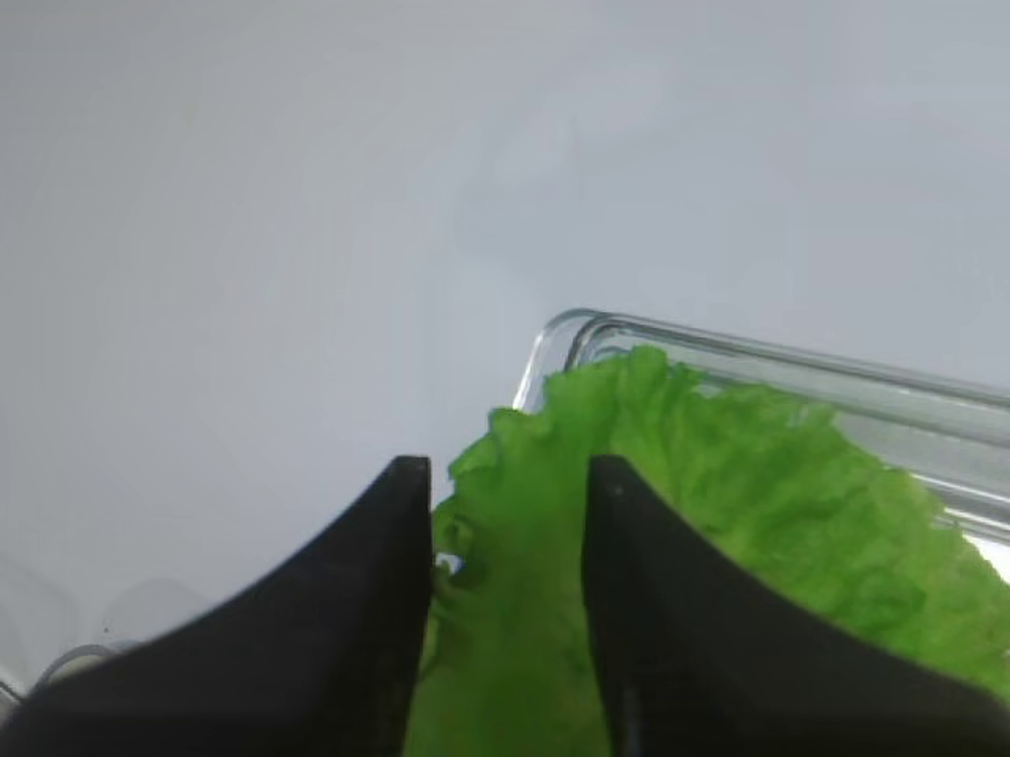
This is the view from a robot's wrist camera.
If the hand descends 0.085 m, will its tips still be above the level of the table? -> yes
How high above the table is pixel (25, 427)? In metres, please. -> approx. 0.000 m
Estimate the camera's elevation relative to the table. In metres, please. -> approx. 0.219 m
